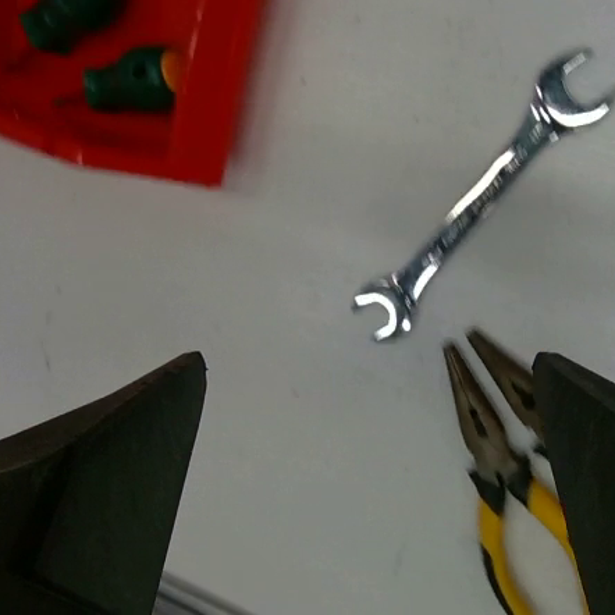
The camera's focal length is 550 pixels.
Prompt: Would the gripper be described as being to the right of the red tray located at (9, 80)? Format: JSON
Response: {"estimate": true}

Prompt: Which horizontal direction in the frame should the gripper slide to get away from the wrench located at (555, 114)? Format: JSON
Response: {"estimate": "left"}

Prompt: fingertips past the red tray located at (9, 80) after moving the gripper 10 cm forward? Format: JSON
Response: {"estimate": false}

